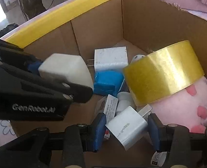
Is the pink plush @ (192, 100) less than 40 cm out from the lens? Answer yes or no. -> Yes.
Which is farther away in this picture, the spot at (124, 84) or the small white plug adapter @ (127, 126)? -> The spot at (124, 84).
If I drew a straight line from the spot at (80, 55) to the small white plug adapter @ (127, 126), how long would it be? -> 18.1 cm.
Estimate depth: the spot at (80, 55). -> 28.6 cm.
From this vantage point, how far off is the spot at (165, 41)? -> 24.7 cm.
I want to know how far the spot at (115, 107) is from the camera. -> 22.2 cm.
